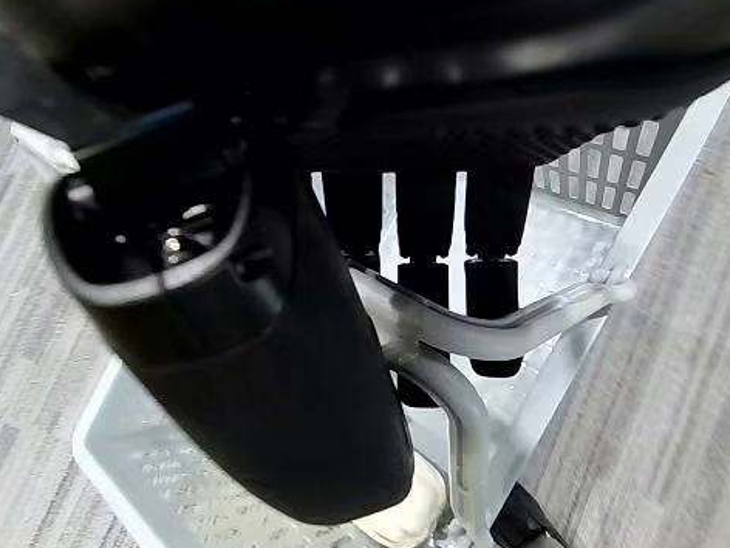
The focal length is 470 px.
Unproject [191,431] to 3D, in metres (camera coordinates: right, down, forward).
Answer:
(-0.024, 0.022, 0.064)

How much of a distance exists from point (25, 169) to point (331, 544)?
88.7 cm

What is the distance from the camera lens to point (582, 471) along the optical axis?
526 millimetres

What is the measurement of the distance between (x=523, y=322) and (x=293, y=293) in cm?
7.9

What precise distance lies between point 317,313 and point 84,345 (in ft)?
2.70

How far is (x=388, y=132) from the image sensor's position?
0.225 ft

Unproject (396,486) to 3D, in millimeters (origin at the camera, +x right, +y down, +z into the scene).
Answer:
(6, 39, 82)

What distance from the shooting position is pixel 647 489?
50.5 centimetres

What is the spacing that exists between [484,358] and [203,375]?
78 mm

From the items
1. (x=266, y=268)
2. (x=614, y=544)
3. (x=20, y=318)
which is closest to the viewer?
(x=266, y=268)

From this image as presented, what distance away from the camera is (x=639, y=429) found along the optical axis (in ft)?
1.72

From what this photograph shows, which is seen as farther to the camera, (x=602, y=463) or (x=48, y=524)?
(x=48, y=524)

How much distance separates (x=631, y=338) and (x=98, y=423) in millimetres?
562

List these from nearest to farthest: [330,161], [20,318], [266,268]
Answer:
[266,268], [330,161], [20,318]

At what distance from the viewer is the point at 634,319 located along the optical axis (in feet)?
1.83

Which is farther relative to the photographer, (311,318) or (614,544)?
(614,544)

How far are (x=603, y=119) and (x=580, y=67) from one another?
0.039ft

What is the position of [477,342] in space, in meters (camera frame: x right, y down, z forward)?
(0.028, 0.017, 0.114)

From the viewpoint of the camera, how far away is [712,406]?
0.51 m

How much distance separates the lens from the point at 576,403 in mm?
548

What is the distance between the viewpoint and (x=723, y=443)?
1.642 feet

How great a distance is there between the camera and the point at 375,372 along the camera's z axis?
0.07 metres

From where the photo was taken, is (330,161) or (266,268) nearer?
(266,268)
